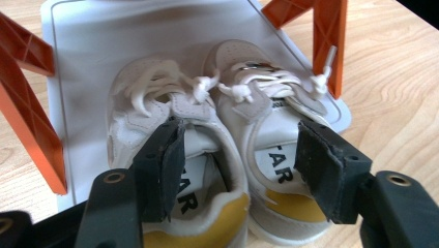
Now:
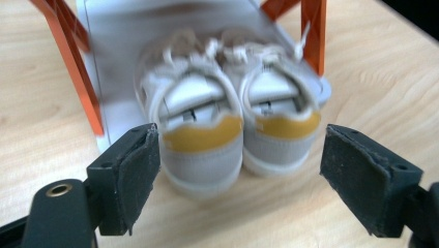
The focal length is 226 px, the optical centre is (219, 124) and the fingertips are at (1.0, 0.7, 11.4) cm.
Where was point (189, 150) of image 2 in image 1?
out of view
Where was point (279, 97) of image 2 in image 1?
[292, 141]
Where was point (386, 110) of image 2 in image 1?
[416, 136]
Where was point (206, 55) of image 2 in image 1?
[194, 97]
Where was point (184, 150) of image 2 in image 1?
out of view
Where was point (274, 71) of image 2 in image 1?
[287, 106]
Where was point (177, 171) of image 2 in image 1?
out of view
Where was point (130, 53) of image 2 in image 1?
[106, 74]
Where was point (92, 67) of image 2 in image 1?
[56, 97]
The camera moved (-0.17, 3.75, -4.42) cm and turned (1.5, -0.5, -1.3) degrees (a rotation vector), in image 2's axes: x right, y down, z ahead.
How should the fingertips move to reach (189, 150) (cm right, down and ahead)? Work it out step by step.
In image 1: out of view, so can't triangulate
Depth ≈ 12.4 cm
Right of the camera = (x - centre x) · depth / focal length = (189 - 219) · 12.4 / 226 = -1.6 cm
Down from the camera = (y - centre y) · depth / focal length = (150 - 124) · 12.4 / 226 = 1.4 cm
Offset = (right, down, depth) - fingertips = (-1.6, 1.4, 12.4) - (1.0, 0.7, 11.4) = (-2.6, 0.7, 1.0) cm
Would the fingertips close on that exact spot? maybe
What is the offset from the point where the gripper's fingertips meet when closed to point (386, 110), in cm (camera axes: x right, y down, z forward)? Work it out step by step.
In image 1: (416, 136)
Lens distortion: small
Corrected for the turn = (416, 136) rotated by (-1.5, 0.5, 1.3) degrees = (420, 147)
Shift in y = 147 - 110 = 37 px
Pixels from centre = 147 - 124 = 23 px
Depth = (focal length · move down - pixels from centre · move ahead) / shift = (226 · 3.75 - 23 · (-4.42)) / 37 = (847.5 - (-101.66)) / 37 = 949.16 / 37 = 25.7 cm
Right of the camera ≈ 19.3 cm
Down from the camera ≈ -1.6 cm
Offset = (right, down, depth) - fingertips = (19.3, -1.6, 25.7) - (1.0, 0.7, 11.4) = (18.3, -2.3, 14.3) cm
Would the fingertips close on that exact spot? no
